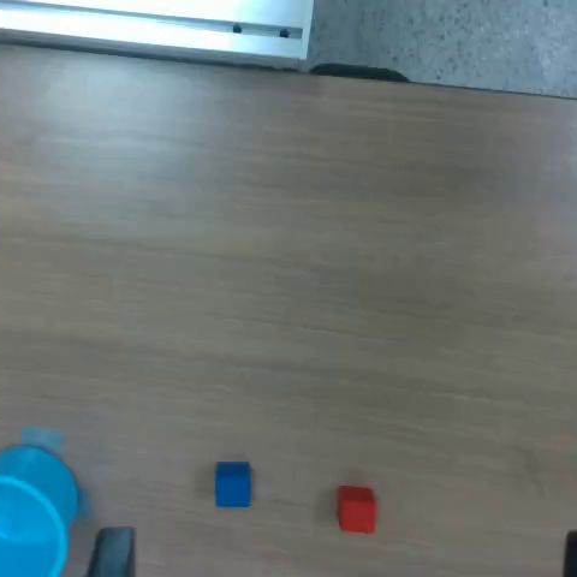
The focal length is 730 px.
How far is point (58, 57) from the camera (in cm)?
52.8
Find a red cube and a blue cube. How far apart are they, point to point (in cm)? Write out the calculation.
Red cube: pixel (356, 499), depth ≈ 56.0 cm
Blue cube: pixel (233, 475), depth ≈ 56.2 cm
Difference across the image ≈ 9.4 cm
Depth difference = 56.2 - 56.0 = 0.2 cm
Straight-line distance = √(difference across the image² + depth difference²) = √(9.4² + 0.2²) = 9.4 cm
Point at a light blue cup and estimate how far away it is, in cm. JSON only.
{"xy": [0, 523], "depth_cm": 59.7}
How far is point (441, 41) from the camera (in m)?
1.207
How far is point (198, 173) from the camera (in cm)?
53.8
